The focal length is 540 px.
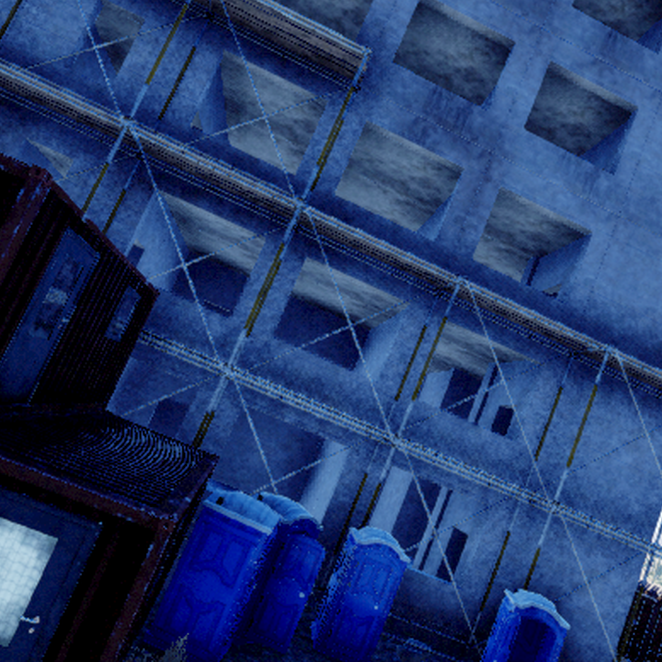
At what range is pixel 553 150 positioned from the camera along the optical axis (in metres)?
15.2

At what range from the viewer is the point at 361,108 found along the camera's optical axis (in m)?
14.6

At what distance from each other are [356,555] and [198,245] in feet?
43.5

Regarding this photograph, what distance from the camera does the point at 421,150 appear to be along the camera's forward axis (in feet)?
48.6

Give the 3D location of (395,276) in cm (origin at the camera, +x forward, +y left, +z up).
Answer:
(1390, -166, 134)

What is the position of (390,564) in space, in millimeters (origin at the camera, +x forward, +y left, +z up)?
(10426, -1183, -4606)

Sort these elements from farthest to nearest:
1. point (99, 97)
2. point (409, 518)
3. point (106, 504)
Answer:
1. point (409, 518)
2. point (99, 97)
3. point (106, 504)

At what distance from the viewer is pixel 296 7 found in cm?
1855

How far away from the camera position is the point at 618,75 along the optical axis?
1573 centimetres

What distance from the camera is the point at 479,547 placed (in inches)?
533

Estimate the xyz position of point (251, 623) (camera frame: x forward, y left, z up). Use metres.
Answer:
(9.22, 1.38, -5.10)

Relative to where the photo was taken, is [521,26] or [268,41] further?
[521,26]

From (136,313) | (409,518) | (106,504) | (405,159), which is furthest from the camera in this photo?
(409,518)

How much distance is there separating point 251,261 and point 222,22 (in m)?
7.10

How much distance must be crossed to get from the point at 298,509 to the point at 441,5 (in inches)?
544

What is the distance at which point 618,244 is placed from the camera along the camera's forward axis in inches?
594

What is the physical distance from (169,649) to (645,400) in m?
13.2

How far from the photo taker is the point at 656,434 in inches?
573

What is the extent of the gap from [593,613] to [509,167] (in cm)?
1207

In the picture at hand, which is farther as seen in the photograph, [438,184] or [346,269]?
[438,184]

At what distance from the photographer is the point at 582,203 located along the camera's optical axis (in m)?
15.1

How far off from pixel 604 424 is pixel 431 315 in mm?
5666

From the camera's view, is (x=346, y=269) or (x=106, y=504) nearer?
(x=106, y=504)
